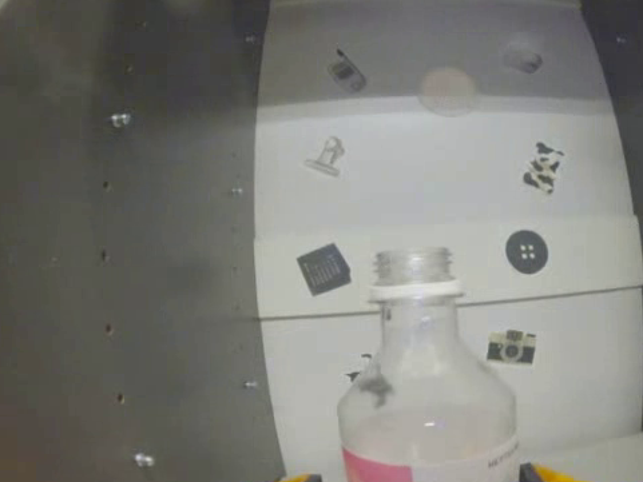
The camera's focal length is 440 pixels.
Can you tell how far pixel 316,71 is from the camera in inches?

~16.7 inches

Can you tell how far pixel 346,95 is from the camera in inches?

~16.3 inches

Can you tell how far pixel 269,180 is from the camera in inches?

~16.1 inches

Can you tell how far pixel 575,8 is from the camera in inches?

~15.5 inches

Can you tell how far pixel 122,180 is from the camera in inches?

~7.4 inches

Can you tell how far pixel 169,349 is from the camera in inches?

~8.6 inches

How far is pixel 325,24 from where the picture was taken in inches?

~17.2 inches

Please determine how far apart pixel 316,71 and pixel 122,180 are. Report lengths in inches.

~12.0 inches

